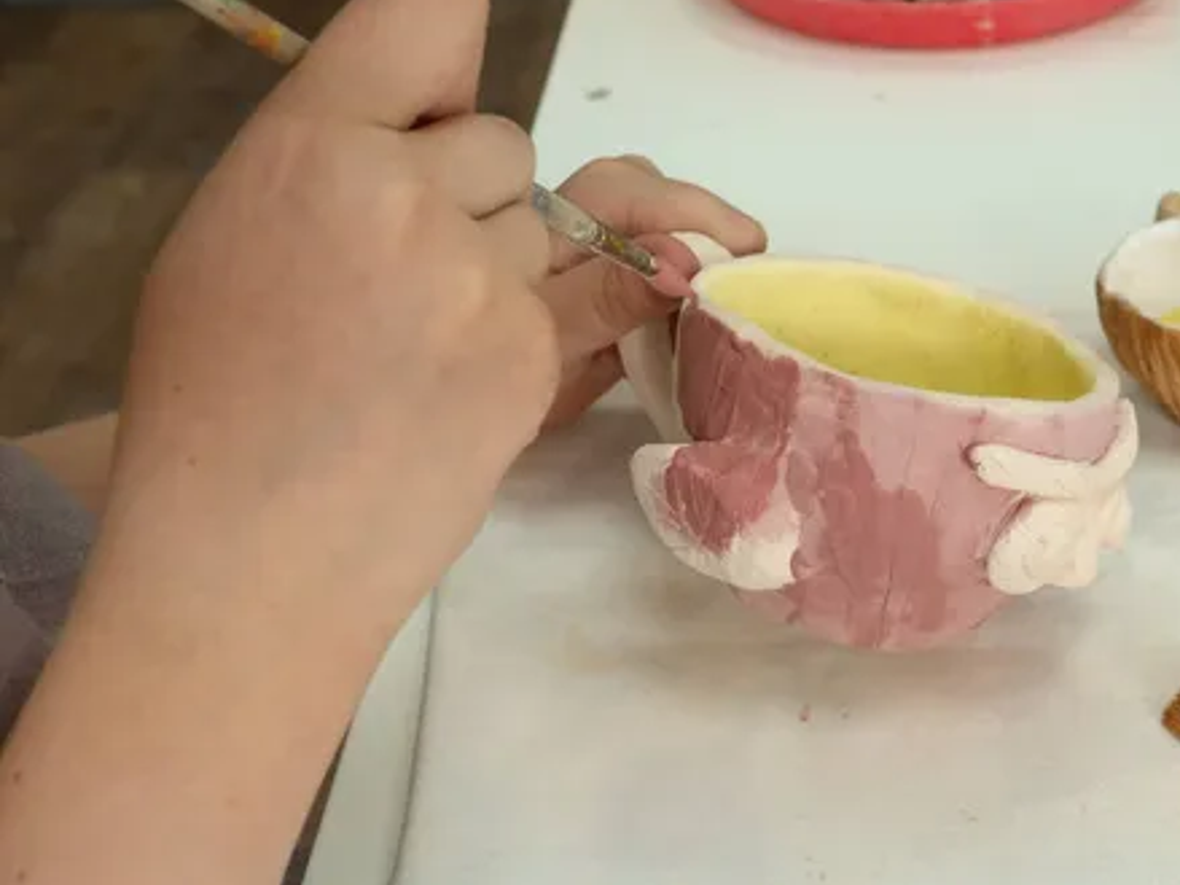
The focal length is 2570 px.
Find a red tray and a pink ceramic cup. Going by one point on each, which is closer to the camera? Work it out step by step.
Red tray: pixel (952, 14), depth ≈ 94.9 cm
Pink ceramic cup: pixel (874, 447), depth ≈ 61.3 cm
Compare the depths: 61.3 < 94.9
Answer: pink ceramic cup
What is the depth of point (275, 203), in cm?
58.9
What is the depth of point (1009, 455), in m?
0.61
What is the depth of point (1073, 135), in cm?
89.6
